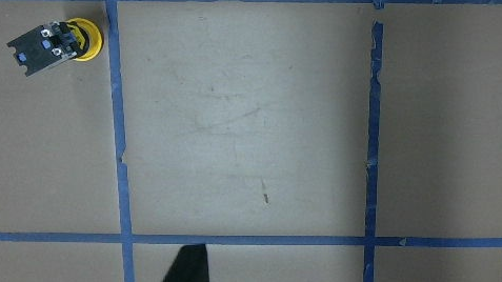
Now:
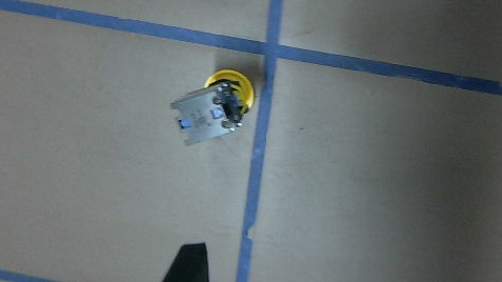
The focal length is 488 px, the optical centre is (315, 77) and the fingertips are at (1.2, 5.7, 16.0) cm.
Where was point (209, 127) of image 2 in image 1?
[41, 57]
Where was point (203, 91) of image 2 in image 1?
[37, 29]
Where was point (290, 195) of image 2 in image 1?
[151, 119]
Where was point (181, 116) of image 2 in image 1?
[18, 52]
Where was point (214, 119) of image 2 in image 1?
[44, 49]
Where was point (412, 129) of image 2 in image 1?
[242, 45]
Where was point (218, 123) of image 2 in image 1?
[49, 53]
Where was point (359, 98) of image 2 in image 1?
[193, 24]
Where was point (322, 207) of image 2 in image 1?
[180, 126]
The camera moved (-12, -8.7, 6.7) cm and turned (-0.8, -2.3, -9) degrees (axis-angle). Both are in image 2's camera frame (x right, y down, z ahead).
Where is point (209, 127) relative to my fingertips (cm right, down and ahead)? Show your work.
Match in image 1: (41, 57)
Lens distortion: small
Without the rotation = (41, 57) rotated by (0.8, 2.3, 9) degrees = (73, 10)
Shift in x = 73 - 209 = -136 px
Pixels from centre = 73 - 315 = -242 px
Depth = (focal length * move right - pixels from centre * move ahead) / shift = (488 * (-12) - (-242) * 6.7) / (-136) = (-5856 - (-1621.4)) / (-136) = -4234.6 / (-136) = 31.1 cm
Right of the camera = (x - centre x) * depth / focal length = (209 - 315) * 31.1 / 488 = -6.8 cm
Down from the camera = (y - centre y) * depth / focal length = (127 - 77) * 31.1 / 488 = 3.2 cm
From the fingertips = (right, down, depth) - fingertips = (-6.8, 3.2, 31.1) - (1.2, 5.7, 16.0) = (-8.0, -2.5, 15.1) cm
Would closing now pinch that exact spot? no
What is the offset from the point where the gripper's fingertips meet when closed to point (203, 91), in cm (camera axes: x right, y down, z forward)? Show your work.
Match in image 1: (37, 29)
Lens distortion: small
Without the rotation = (37, 29) rotated by (0.8, 2.3, 9) degrees = (73, -17)
Shift in x = 73 - 203 = -130 px
Pixels from centre = 73 - 315 = -242 px
Depth = (focal length * move right - pixels from centre * move ahead) / shift = (488 * (-12) - (-242) * 6.7) / (-130) = (-5856 - (-1621.4)) / (-130) = -4234.6 / (-130) = 32.6 cm
Right of the camera = (x - centre x) * depth / focal length = (203 - 315) * 32.6 / 488 = -7.5 cm
Down from the camera = (y - centre y) * depth / focal length = (91 - 77) * 32.6 / 488 = 0.9 cm
From the fingertips = (right, down, depth) - fingertips = (-7.5, 0.9, 32.6) - (1.2, 5.7, 16.0) = (-8.7, -4.8, 16.6) cm
Would closing now pinch that exact spot? no
